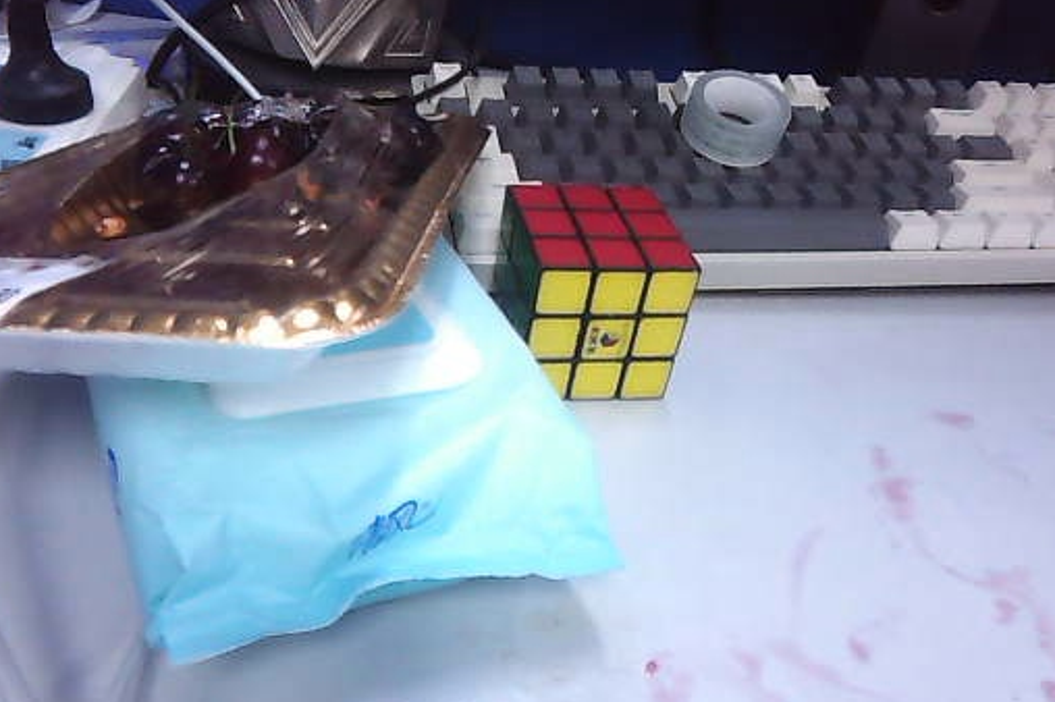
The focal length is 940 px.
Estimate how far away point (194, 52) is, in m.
0.460
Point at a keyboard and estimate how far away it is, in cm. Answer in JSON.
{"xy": [898, 181], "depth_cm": 43.8}
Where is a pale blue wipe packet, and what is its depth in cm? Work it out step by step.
Pixel: (271, 524)
Edges: (119, 506), (557, 398)
Apparent size = sqrt((557 - 119)^2 + (506 - 398)^2) = 451 px
Physical size ≈ 11.6 cm
Distance from the camera = focal length * physical size / apparent size = 940 * 11.6 / 451 = 24.2 cm
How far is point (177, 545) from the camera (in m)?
0.213
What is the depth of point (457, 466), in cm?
24.5
